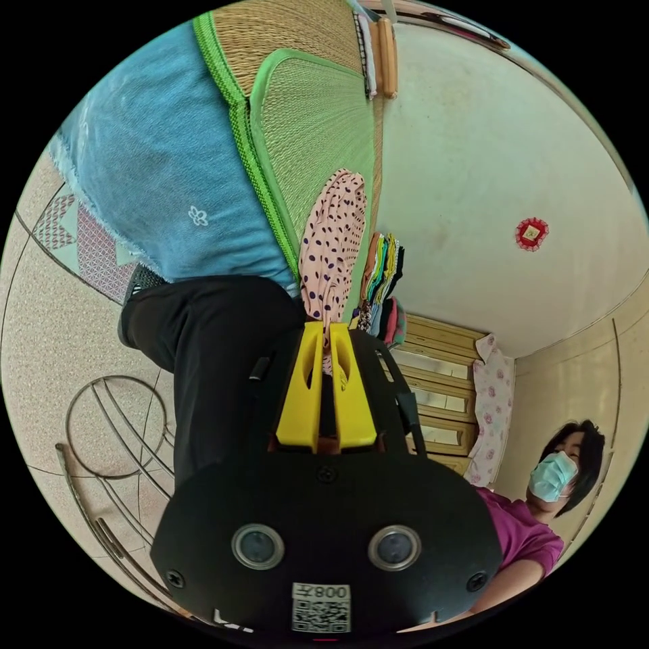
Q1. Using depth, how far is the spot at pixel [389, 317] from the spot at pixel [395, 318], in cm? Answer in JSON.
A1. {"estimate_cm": 7.6}

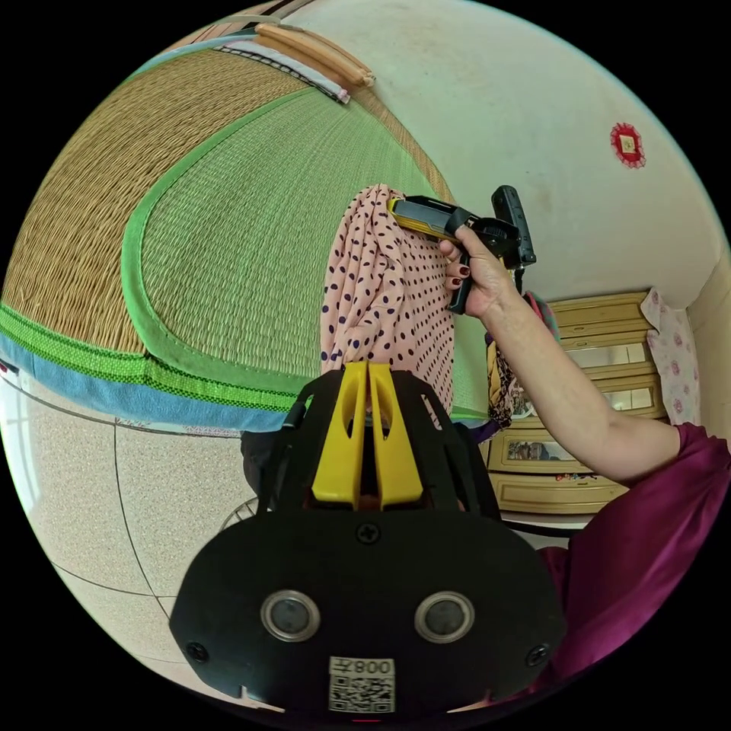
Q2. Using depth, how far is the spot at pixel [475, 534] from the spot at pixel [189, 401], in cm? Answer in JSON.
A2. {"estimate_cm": 22.5}

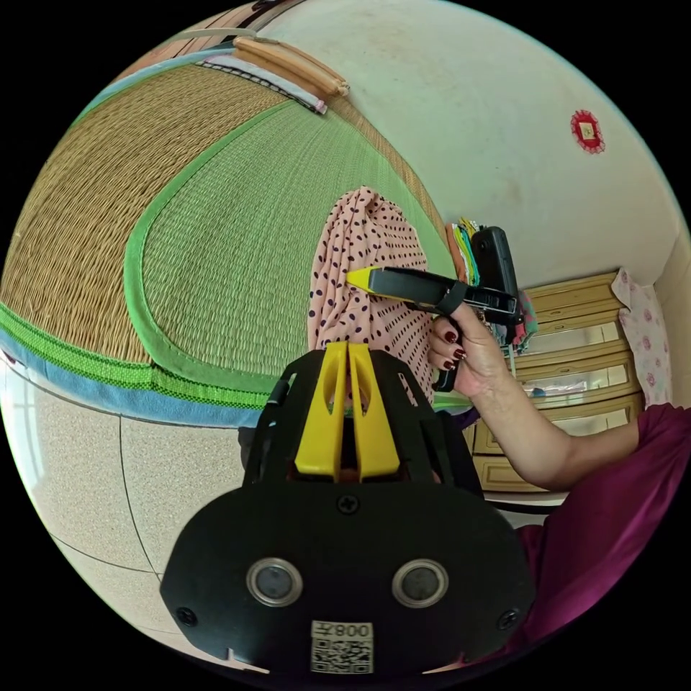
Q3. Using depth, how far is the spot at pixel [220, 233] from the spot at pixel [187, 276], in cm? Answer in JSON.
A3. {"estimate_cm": 7.2}

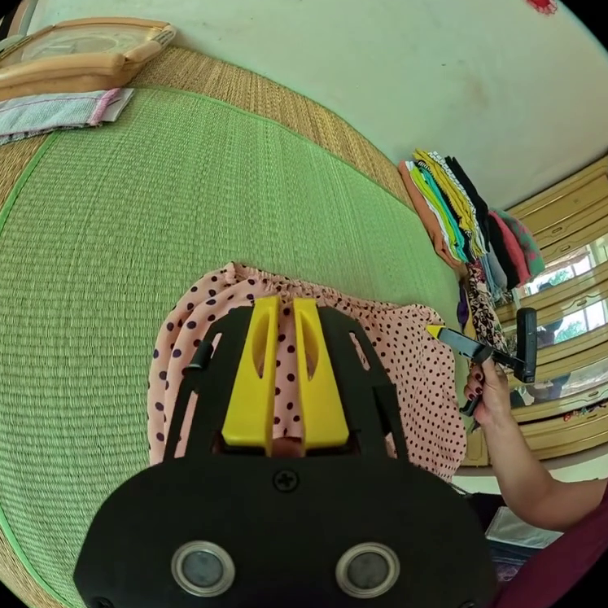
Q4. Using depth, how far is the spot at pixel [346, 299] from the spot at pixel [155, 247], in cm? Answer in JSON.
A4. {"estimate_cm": 32.2}

